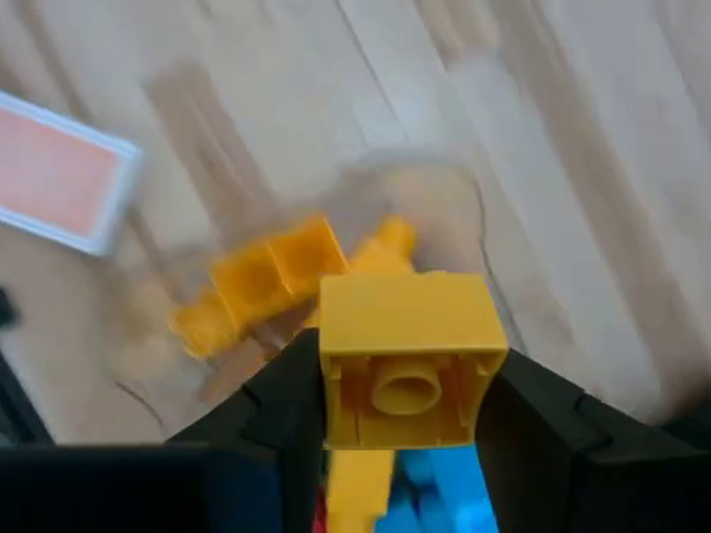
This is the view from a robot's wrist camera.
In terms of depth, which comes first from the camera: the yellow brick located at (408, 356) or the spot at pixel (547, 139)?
the yellow brick located at (408, 356)
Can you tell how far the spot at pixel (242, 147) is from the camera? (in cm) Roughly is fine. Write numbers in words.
thirty centimetres
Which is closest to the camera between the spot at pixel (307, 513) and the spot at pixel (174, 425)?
the spot at pixel (307, 513)
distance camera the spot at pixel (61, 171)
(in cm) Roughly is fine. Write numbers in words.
twenty-seven centimetres
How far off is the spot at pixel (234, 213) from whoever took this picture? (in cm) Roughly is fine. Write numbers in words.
thirty centimetres
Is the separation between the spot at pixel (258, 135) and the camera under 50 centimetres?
yep
